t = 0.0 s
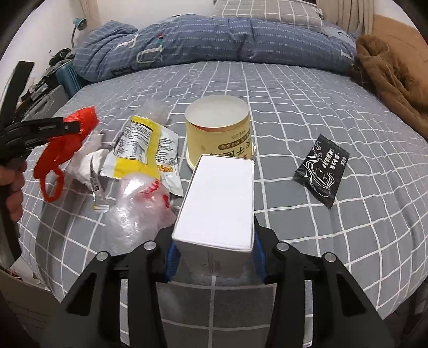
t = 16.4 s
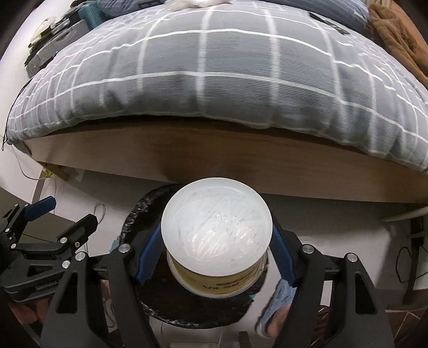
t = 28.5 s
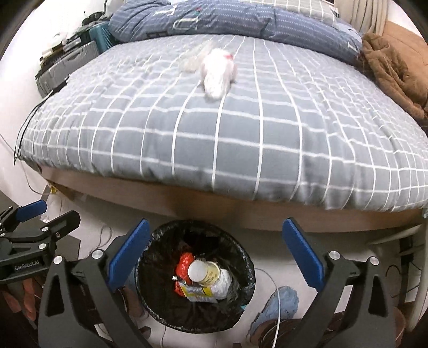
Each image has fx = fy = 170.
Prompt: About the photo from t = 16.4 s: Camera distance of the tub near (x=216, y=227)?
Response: About 3.4in from the camera.

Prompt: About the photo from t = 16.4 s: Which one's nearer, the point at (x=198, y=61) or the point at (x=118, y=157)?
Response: The point at (x=198, y=61) is closer to the camera.

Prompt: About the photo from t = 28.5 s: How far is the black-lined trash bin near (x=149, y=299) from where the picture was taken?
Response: Depth: 11.4in.

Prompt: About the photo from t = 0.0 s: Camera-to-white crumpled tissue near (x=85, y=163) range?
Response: 6.2in, roughly.

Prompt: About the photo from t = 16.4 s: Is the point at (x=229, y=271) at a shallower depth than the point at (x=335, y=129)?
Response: Yes

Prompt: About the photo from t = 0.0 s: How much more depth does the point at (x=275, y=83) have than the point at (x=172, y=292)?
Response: My estimate is 11.5in.

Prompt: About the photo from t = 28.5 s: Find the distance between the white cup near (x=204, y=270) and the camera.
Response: Somewhere near 15.9in.

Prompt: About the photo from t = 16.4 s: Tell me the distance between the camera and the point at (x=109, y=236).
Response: That's 20.3in.

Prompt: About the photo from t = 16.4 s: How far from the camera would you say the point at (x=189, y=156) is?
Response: The camera is 8.5in from the point at (x=189, y=156).

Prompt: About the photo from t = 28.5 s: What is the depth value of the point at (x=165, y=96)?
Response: The depth is 8.6in.

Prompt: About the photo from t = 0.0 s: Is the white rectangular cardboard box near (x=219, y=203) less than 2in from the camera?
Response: No

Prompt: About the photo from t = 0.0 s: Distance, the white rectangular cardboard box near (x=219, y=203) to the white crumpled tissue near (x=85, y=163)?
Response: Roughly 7.2in in a straight line.

